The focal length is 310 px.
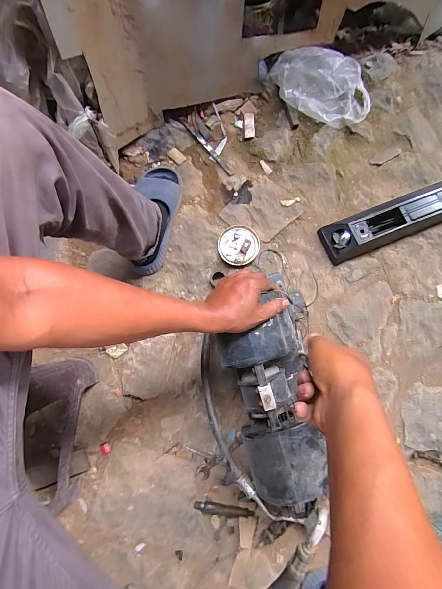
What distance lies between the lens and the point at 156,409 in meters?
0.730

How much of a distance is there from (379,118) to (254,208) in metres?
0.449

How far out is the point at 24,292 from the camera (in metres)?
0.288

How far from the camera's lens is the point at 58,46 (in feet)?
1.836

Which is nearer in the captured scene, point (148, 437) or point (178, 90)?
point (148, 437)

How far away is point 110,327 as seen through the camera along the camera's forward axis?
1.120ft

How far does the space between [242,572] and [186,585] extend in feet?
0.416

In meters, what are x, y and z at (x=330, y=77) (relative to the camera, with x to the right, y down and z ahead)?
(0.277, -0.550, 0.780)

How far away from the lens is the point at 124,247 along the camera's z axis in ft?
2.064

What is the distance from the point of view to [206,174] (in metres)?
0.838

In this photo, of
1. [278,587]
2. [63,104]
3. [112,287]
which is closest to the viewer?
[112,287]

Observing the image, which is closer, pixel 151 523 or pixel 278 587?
pixel 278 587

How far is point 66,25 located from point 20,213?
45.7cm

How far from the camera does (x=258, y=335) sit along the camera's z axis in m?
0.475

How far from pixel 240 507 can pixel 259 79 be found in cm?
107.3

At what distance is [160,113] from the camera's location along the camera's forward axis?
0.800 metres

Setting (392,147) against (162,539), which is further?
(392,147)

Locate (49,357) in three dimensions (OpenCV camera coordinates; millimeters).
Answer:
(-411, 152, 736)

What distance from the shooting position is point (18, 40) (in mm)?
552

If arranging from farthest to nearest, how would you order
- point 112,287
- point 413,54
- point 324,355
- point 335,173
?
1. point 413,54
2. point 335,173
3. point 112,287
4. point 324,355

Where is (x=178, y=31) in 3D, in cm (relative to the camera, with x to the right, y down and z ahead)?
(-9.4, -58.2, 68.0)

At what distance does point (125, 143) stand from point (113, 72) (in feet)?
0.524

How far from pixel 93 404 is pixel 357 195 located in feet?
2.806
